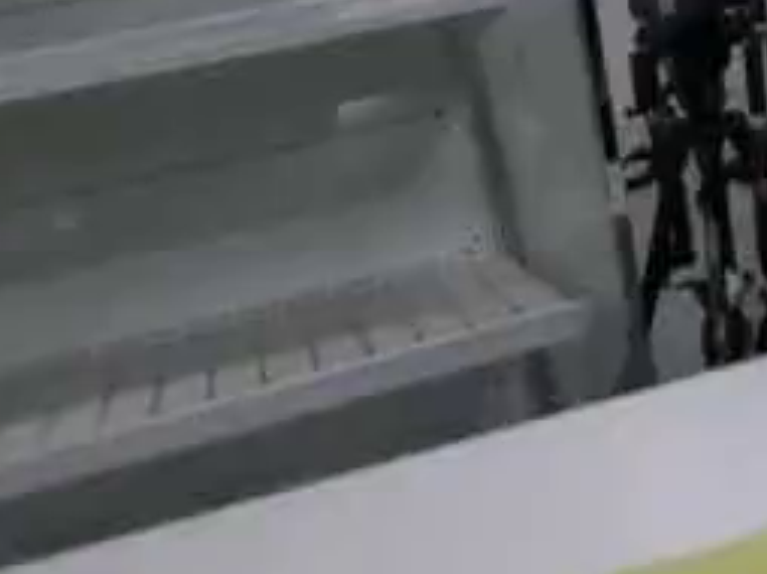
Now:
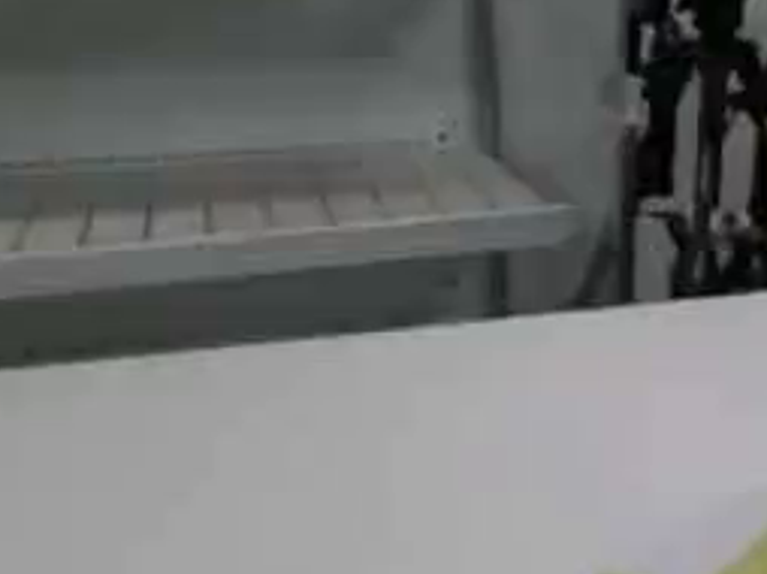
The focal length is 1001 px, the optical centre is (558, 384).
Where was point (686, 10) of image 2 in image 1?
[672, 95]
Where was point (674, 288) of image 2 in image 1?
[708, 354]
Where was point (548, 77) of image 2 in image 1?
[548, 184]
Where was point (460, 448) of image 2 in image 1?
[458, 557]
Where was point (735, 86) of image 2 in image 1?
[730, 154]
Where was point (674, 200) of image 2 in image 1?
[696, 269]
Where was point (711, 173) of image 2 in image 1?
[721, 239]
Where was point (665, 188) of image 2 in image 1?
[688, 258]
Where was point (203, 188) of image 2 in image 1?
[258, 341]
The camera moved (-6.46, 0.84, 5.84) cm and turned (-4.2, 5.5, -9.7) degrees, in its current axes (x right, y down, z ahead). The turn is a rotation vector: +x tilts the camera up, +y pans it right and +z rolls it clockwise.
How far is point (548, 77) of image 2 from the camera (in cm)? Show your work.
Match in image 1: (548, 184)
Lens distortion: small
Without the rotation = (548, 184) rotated by (4.2, -5.5, 9.7) degrees = (492, 99)
Shift in x = 492 - 548 = -56 px
Pixels from centre = 492 - 558 = -66 px
Depth = (focal length * move right - pixels from centre * move ahead) / shift = (1001 * (-6.46) - (-66) * 5.84) / (-56) = (-6466.46 - (-385.44)) / (-56) = -6081.02 / (-56) = 108.6 cm
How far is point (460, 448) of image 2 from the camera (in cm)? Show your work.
Match in image 1: (458, 557)
Lens distortion: small
Without the rotation = (458, 557) rotated by (4.2, -5.5, 9.7) degrees = (340, 457)
Shift in x = 340 - 460 = -120 px
Pixels from centre = 340 - 558 = -218 px
Depth = (focal length * move right - pixels from centre * move ahead) / shift = (1001 * (-6.46) - (-218) * 5.84) / (-120) = (-6466.46 - (-1273.12)) / (-120) = -5193.34 / (-120) = 43.3 cm
